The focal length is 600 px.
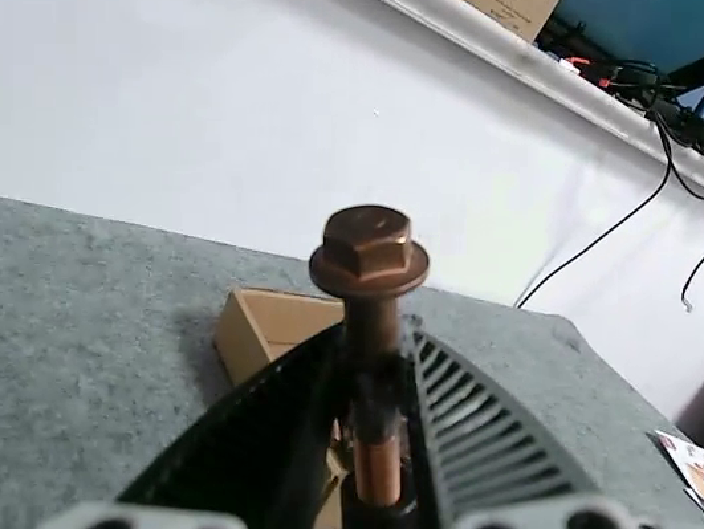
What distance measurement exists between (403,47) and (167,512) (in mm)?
470

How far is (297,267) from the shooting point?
0.56 meters

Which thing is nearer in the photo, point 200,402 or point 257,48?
point 200,402

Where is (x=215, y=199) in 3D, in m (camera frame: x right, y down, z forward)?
(-0.114, -0.054, 0.505)

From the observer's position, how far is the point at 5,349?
313 mm

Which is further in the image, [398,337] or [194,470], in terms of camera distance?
[398,337]

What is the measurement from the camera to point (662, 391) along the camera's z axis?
99.3 cm

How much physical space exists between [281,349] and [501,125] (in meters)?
0.32

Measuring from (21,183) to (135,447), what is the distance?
9.57 inches

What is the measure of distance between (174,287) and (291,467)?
0.36m

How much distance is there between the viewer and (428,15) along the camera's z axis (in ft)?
1.53

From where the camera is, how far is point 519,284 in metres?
0.72

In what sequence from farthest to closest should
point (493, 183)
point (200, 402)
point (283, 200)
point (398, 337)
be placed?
point (493, 183)
point (283, 200)
point (200, 402)
point (398, 337)

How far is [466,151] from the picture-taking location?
58.4 centimetres

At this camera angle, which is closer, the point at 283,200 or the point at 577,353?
the point at 283,200

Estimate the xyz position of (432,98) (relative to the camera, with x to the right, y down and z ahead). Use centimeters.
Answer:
(7.3, -14.9, 53.5)

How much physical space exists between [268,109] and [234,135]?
35mm

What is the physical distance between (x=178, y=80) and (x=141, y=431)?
0.26m

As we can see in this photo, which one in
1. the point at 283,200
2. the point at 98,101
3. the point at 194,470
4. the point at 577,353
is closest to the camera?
the point at 194,470

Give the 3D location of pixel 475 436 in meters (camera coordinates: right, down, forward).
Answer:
(0.020, 0.028, 0.097)

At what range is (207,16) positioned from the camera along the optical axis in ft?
1.39

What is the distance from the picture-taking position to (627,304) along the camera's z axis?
0.82 metres

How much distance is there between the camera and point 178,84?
17.36 inches
